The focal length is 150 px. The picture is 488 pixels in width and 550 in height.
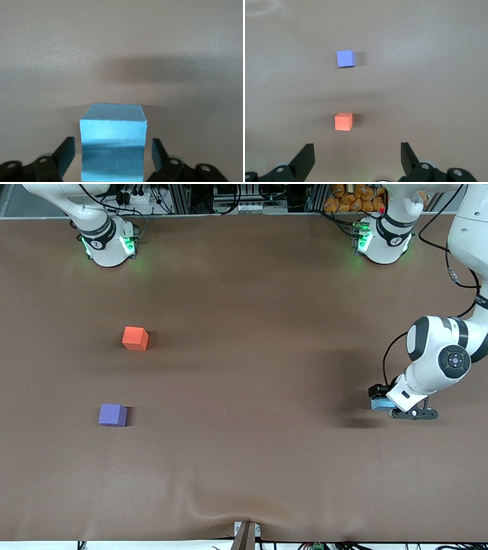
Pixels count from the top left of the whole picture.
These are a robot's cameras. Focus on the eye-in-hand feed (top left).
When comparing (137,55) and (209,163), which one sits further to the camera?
(209,163)

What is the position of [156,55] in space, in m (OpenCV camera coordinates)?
(0.040, -0.043, 0.171)

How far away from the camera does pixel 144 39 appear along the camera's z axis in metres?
0.168

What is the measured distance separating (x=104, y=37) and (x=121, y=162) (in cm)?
13.2

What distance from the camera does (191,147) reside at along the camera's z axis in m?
0.192

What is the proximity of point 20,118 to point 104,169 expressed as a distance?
12.9 centimetres

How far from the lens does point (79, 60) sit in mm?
171

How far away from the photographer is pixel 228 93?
180 mm

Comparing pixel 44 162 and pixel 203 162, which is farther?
pixel 203 162

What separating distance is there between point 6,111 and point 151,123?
0.590ft

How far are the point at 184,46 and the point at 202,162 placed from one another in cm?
15.4

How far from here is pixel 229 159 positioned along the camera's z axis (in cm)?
19.6

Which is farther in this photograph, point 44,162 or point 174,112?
point 174,112

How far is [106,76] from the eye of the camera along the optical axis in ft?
0.572

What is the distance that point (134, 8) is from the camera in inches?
6.38

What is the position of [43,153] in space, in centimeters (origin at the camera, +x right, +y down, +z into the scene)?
(-10.4, 8.0, 19.0)

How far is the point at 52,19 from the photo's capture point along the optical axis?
0.163m

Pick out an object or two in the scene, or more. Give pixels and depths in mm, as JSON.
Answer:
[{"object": "blue block", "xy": [113, 140], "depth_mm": 122}]
